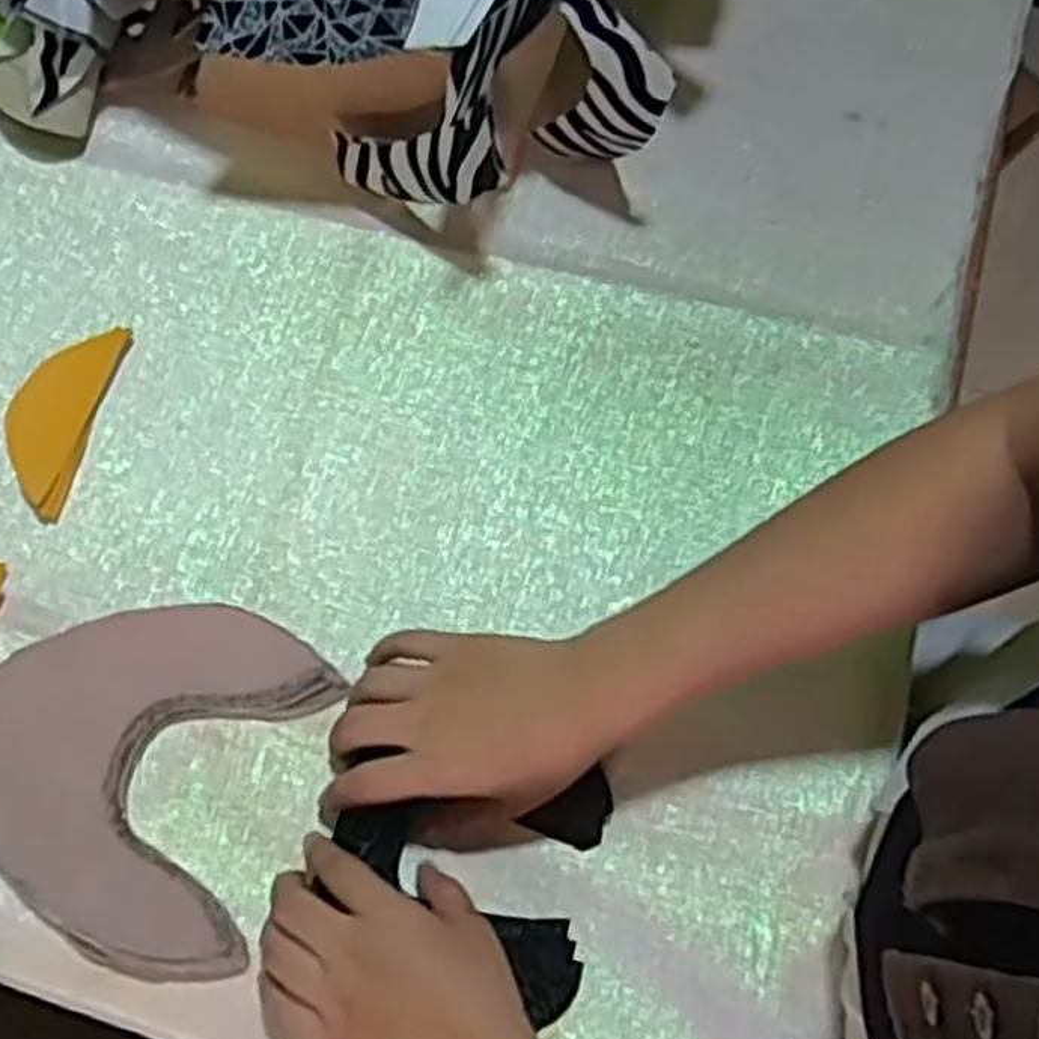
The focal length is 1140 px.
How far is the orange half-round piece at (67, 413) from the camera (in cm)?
62.5
